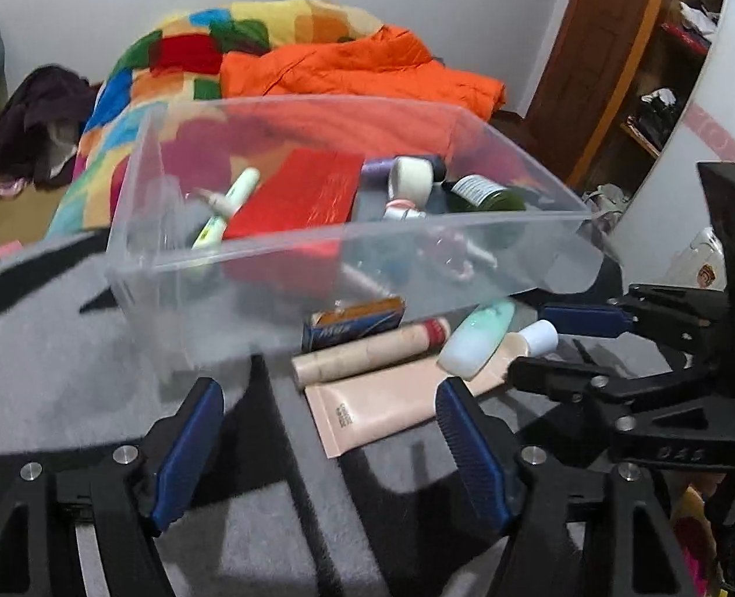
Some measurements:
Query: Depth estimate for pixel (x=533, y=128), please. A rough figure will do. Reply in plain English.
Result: Pixel (x=533, y=128) lies at roughly 208cm from the camera.
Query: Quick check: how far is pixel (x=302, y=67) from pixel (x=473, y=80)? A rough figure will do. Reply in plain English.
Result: From pixel (x=302, y=67) to pixel (x=473, y=80) it is 30cm.
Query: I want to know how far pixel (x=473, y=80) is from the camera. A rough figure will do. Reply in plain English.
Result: The camera's distance to pixel (x=473, y=80) comes out to 53cm.
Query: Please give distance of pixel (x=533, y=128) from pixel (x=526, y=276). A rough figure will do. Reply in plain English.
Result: Straight-line distance, pixel (x=533, y=128) to pixel (x=526, y=276): 243cm.
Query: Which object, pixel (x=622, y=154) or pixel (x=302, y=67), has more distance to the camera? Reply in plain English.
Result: Depth comparison of pixel (x=622, y=154) and pixel (x=302, y=67): the farther is pixel (x=622, y=154).
